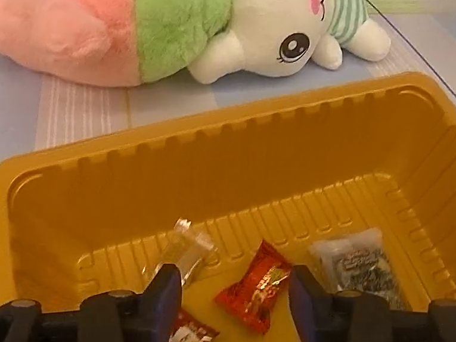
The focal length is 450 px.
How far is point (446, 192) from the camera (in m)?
0.26
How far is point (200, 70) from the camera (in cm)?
34.7
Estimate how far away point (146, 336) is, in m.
0.10
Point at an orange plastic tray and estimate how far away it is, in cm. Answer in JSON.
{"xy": [189, 171], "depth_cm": 24.6}
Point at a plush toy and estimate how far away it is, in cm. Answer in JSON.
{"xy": [189, 16], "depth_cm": 30.5}
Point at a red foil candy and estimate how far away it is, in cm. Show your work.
Position in the image: (257, 293)
Edges: (236, 319), (286, 259)
Apparent span = sqrt((286 - 236)^2 + (319 - 259)^2) = 78 px
Physical span ≈ 4.2 cm
Depth = focal length * physical span / apparent span = 450 * 4.2 / 78 = 24.2 cm
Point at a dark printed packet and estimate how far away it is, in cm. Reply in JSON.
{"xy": [359, 266], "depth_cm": 23.4}
